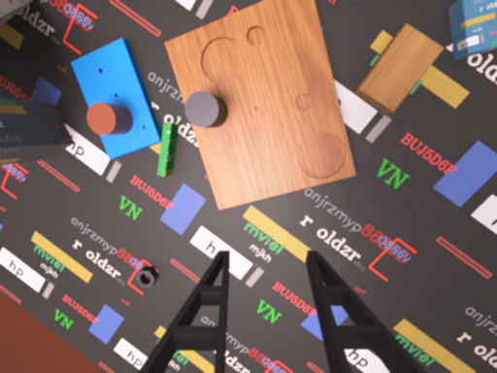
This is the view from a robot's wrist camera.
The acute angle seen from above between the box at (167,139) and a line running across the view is 79°.
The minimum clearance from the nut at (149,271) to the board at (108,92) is 157 mm.
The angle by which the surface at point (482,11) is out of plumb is 90°.
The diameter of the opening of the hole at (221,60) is 49 mm.
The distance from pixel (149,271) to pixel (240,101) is 259 mm.
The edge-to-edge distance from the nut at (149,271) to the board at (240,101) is 137 mm.
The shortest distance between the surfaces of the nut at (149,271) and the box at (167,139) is 139 mm.
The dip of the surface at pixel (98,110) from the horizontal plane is 0°.
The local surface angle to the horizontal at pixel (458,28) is 90°.
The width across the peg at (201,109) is 36 mm.
